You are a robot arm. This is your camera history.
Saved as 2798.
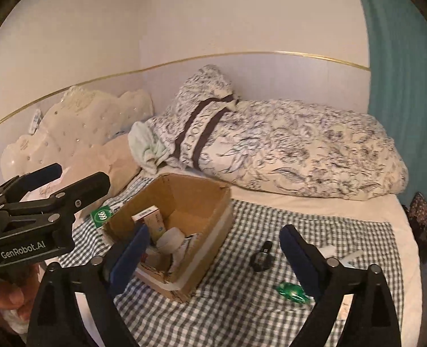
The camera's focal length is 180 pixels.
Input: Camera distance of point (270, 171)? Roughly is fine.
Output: 58 centimeters.
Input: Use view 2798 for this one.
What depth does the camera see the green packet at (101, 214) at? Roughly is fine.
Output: 47 centimeters.
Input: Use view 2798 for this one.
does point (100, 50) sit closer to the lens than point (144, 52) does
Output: Yes.
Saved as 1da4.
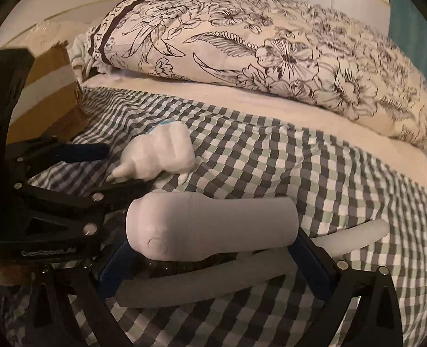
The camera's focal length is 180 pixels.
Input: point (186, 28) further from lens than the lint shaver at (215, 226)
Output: Yes.
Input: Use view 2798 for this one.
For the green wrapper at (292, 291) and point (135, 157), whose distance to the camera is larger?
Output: Point (135, 157).
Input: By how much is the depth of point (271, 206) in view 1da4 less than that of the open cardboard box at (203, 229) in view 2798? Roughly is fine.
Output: 22 centimeters.
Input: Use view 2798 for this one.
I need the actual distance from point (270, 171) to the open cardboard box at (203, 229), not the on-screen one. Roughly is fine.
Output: 35 centimeters.
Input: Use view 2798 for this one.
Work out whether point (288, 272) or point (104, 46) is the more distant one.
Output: Point (104, 46).
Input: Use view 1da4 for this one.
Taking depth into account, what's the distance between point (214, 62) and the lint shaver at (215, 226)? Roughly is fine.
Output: 28 centimeters.
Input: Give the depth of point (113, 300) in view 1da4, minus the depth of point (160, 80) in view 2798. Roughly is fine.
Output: -142 centimeters.
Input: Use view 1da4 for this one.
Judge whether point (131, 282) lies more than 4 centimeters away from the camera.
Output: Yes.
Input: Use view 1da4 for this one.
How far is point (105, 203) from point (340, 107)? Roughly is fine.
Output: 34 centimeters.
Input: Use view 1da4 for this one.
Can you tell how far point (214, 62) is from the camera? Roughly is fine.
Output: 26 centimeters.
